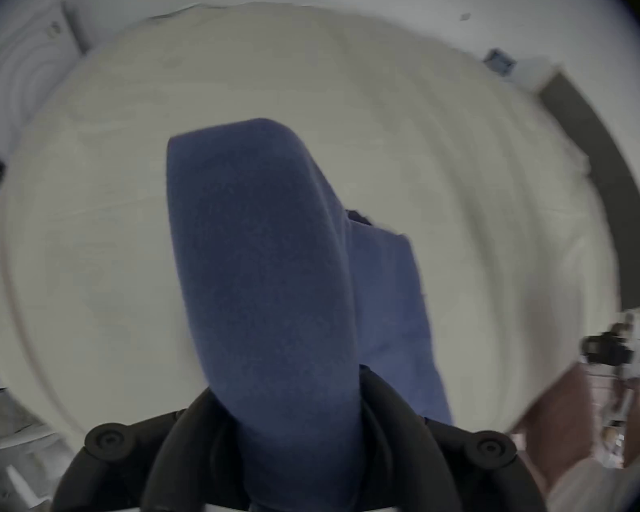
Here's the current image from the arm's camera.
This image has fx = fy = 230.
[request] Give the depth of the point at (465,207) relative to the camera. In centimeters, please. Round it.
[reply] Around 27 cm
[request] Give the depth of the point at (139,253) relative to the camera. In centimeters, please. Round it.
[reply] Around 19 cm
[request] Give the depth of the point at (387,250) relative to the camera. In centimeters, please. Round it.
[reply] Around 23 cm
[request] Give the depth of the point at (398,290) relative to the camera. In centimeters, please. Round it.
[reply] Around 22 cm
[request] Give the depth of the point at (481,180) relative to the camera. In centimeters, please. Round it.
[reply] Around 29 cm
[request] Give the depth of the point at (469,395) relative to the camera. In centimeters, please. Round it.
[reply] Around 20 cm
